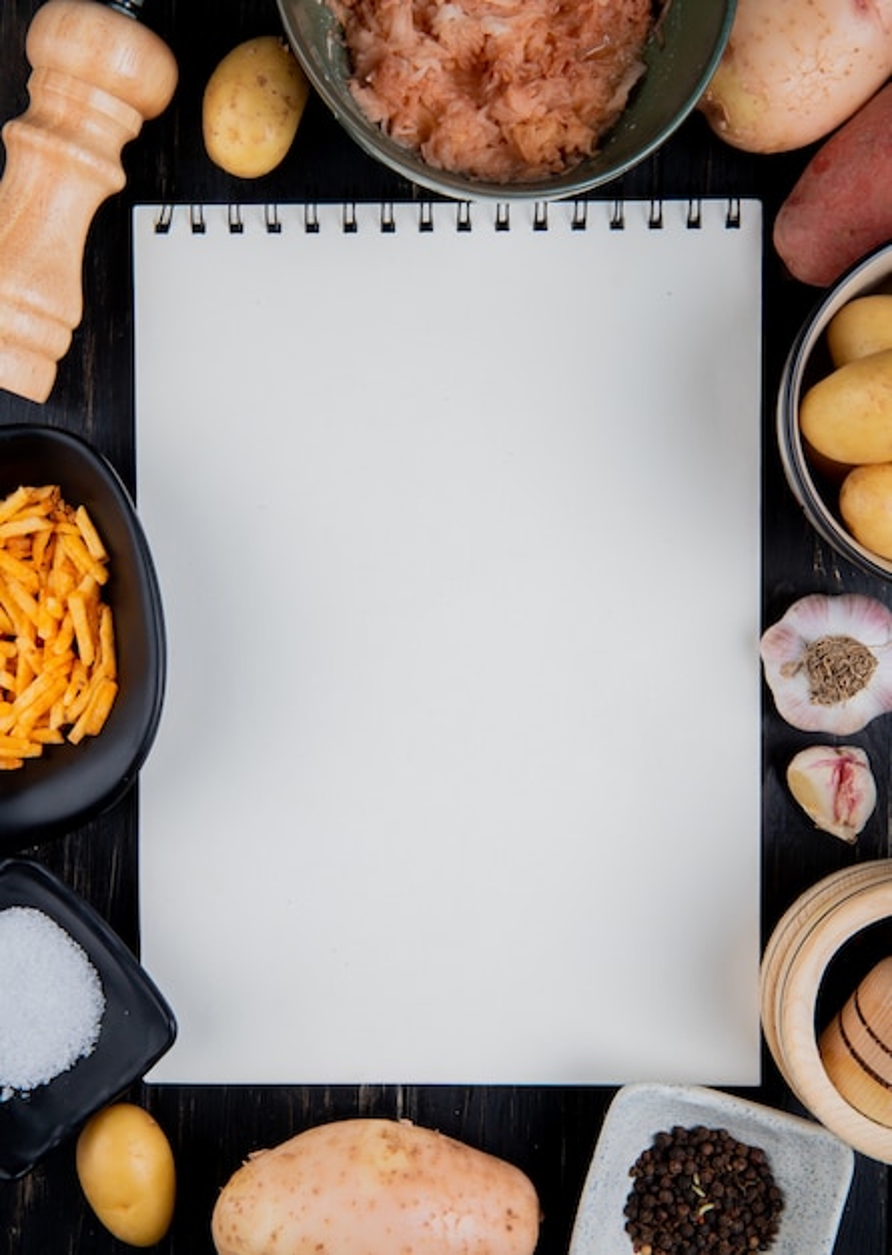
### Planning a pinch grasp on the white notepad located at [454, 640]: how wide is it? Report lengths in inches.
7.7 inches.

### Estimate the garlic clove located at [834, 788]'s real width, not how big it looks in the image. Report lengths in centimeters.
2.6 centimeters.

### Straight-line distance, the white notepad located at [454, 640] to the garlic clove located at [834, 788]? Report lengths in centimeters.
13.6 centimeters.

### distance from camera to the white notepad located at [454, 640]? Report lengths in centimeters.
67.6 centimeters.

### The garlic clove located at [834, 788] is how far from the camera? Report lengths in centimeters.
66.3 centimeters.

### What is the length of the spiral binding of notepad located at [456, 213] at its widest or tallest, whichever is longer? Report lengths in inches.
7.7 inches.

